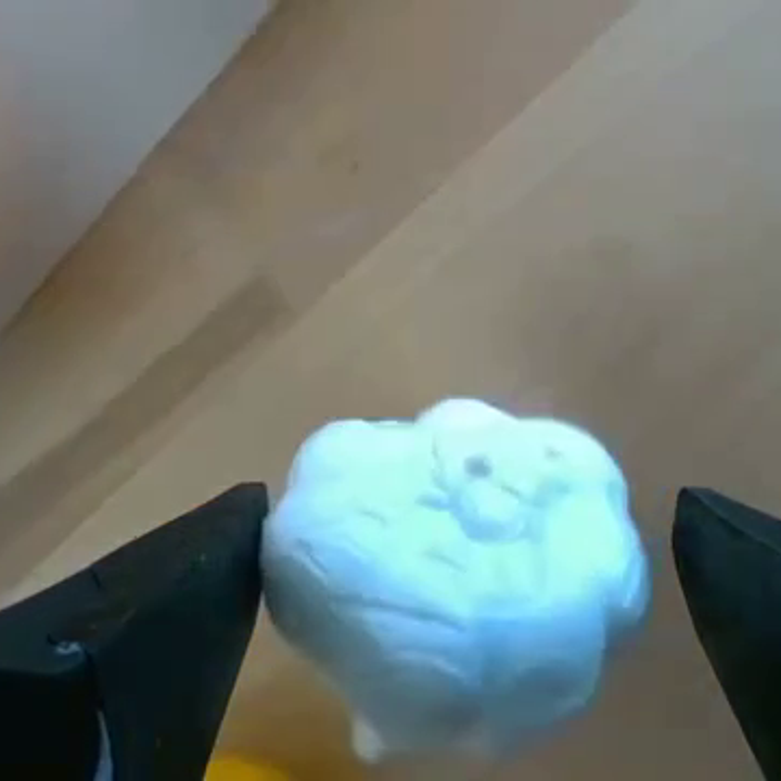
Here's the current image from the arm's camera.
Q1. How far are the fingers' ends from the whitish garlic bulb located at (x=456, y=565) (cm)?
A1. 2

